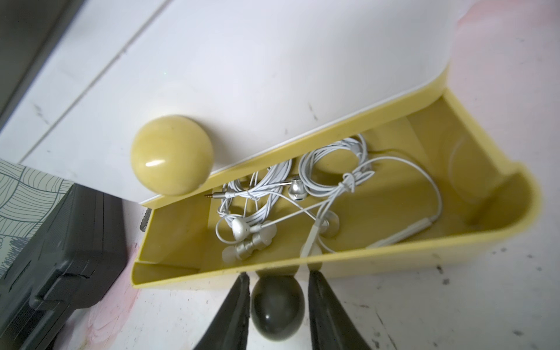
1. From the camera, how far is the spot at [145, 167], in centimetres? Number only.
6.6
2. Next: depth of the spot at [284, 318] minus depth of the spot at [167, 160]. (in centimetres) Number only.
2.5
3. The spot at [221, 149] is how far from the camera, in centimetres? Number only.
9.2
